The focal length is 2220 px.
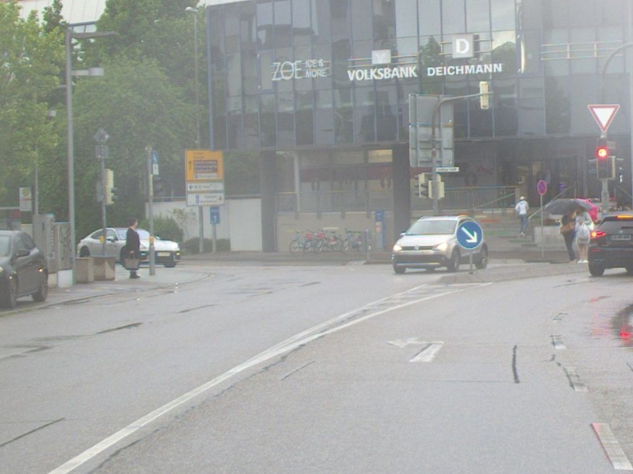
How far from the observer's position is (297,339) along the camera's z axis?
89.0ft

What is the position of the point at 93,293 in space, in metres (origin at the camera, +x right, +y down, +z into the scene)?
(-4.63, 1.17, 46.31)

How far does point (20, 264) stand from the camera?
138 feet

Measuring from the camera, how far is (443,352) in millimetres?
24219

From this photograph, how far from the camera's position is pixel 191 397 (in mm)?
18363

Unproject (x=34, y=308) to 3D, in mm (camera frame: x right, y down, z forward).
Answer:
(-5203, 1315, 41280)

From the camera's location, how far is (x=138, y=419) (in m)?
16.7

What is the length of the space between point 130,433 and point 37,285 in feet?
91.5

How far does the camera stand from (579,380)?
66.4ft

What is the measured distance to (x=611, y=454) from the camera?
46.6ft

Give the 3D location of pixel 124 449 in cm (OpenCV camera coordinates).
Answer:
(-123, 135, 1426)

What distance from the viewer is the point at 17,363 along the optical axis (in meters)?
24.9

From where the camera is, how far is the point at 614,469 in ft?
43.3

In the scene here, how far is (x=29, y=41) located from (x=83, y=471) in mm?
60668
